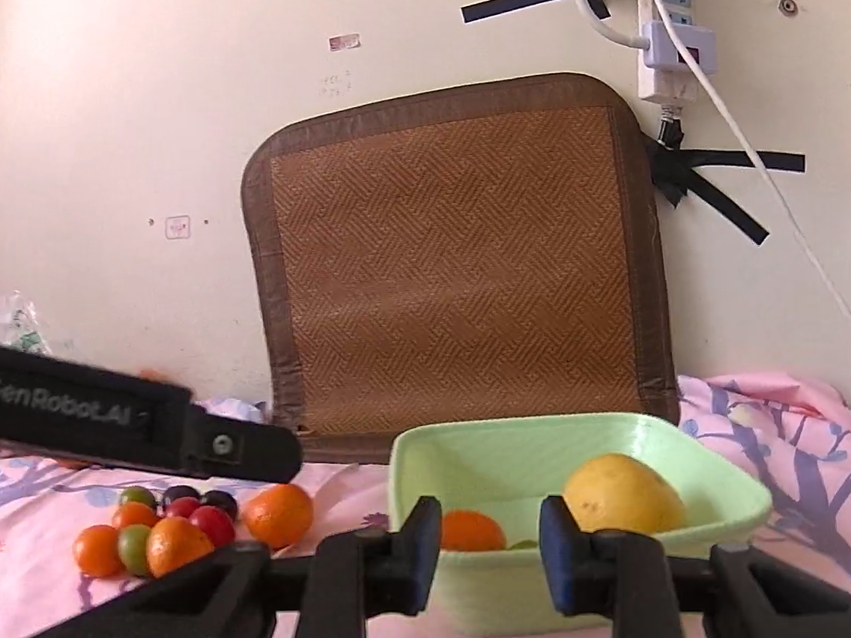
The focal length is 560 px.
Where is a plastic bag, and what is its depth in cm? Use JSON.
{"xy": [7, 320], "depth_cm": 45.3}
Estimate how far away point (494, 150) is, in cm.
46.9
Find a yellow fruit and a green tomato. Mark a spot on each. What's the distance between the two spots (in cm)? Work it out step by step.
Yellow fruit: at (614, 490), depth ≈ 23.9 cm
Green tomato: at (132, 540), depth ≈ 25.2 cm
Difference in the image plane ≈ 25.3 cm
Depth difference = 25.2 - 23.9 = 1.3 cm
Straight-line distance = √(difference in the image plane² + depth difference²) = √(25.3² + 1.3²) = 25.3 cm
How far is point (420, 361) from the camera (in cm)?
51.7
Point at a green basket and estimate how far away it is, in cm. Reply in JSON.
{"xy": [498, 469], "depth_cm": 35.9}
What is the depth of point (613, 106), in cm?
45.4
